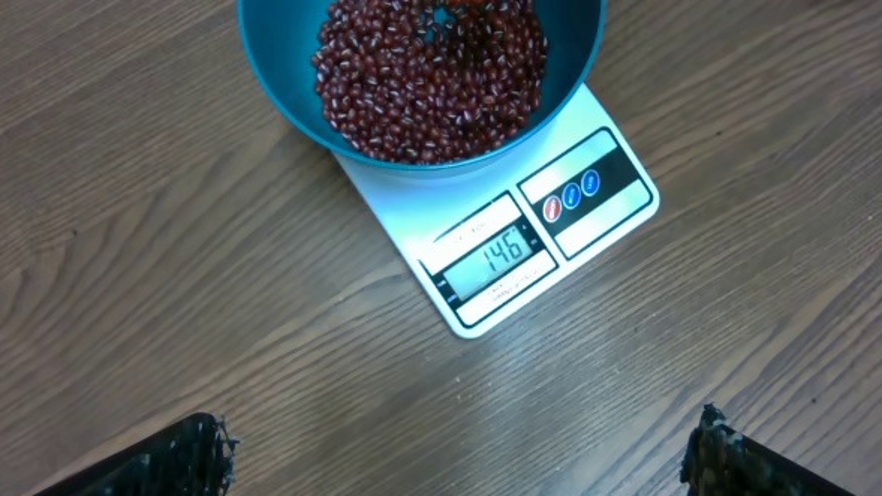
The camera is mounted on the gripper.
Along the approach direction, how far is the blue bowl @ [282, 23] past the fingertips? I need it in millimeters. about 205mm
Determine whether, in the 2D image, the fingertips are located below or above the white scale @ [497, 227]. below
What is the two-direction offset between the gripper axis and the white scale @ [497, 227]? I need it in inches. right: 0.9in, then down: 1.3in
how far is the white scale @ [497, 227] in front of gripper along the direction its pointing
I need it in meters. about 0.201m
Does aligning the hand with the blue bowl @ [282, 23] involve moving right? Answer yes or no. no
